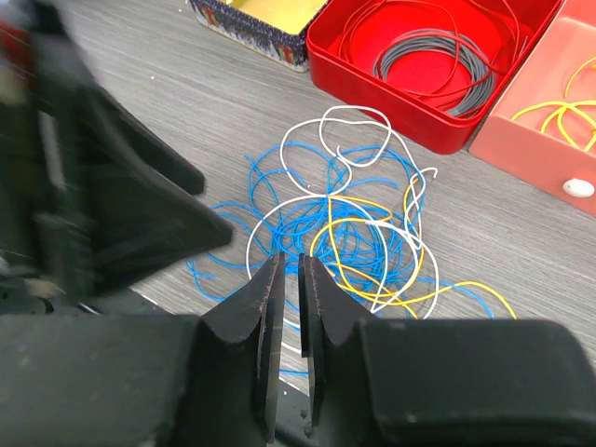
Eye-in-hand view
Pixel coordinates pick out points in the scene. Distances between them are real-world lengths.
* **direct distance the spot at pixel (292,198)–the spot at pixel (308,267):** 242 mm
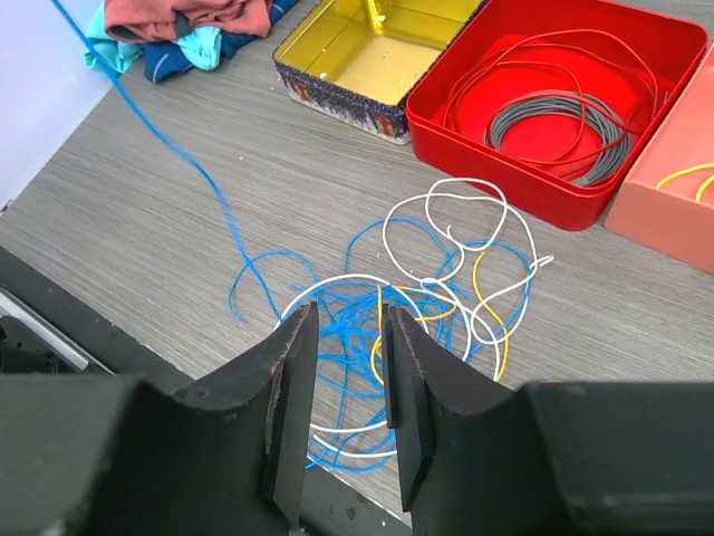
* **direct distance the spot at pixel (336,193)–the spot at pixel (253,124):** 149 mm
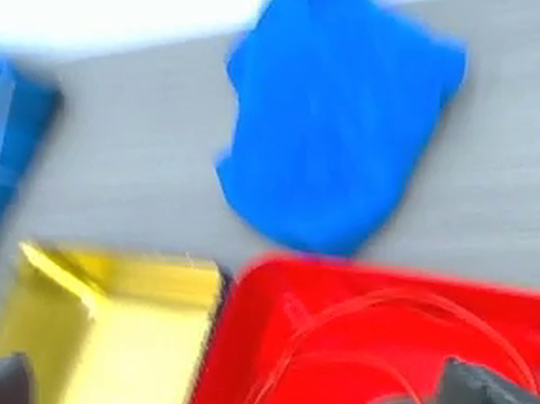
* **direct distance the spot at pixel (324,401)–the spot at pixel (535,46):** 266 mm
